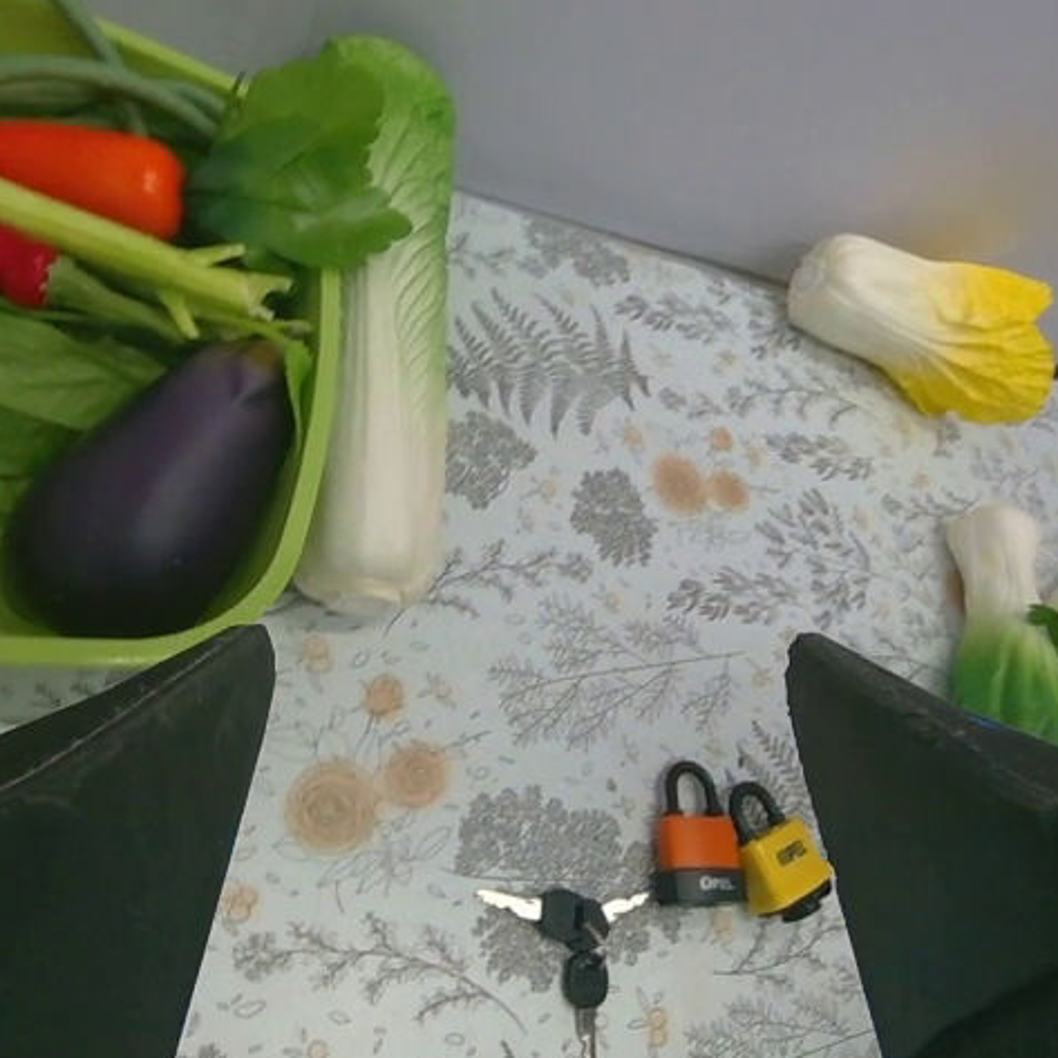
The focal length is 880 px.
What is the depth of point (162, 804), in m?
0.11
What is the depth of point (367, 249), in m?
0.39
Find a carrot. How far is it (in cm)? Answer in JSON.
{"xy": [117, 177], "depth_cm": 34.9}
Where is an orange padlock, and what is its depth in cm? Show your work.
Position in the image: (698, 860)
Endpoints: (697, 766), (697, 904)
Size in pixels = 904 - 766 = 138 px
True size: about 7.2 cm
Distance = focal length * true size / size in pixels = 880 * 7.2 / 138 = 45.9 cm
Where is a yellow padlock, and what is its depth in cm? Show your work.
Position in the image: (788, 873)
Endpoints: (770, 795), (797, 917)
Size in pixels = sqrt((797 - 770)^2 + (917 - 795)^2) = 125 px
True size: about 6.2 cm
Distance = focal length * true size / size in pixels = 880 * 6.2 / 125 = 43.6 cm
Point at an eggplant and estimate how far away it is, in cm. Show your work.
Position in the image: (128, 535)
Endpoints: (29, 619), (289, 406)
Size in pixels = sqrt((289 - 29)^2 + (619 - 406)^2) = 336 px
True size: about 12.0 cm
Distance = focal length * true size / size in pixels = 880 * 12.0 / 336 = 31.4 cm
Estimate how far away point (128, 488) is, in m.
0.31
